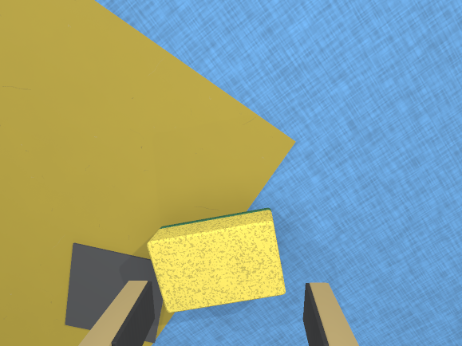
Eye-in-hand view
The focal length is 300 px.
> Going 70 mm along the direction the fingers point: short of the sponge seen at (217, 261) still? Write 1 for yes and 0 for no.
1
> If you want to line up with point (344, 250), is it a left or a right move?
right
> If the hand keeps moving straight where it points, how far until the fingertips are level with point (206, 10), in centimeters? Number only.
15.4
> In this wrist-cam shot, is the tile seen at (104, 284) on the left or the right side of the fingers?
left
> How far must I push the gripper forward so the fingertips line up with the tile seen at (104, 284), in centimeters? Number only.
14.6
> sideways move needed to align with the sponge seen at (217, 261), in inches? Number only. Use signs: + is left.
+0.8
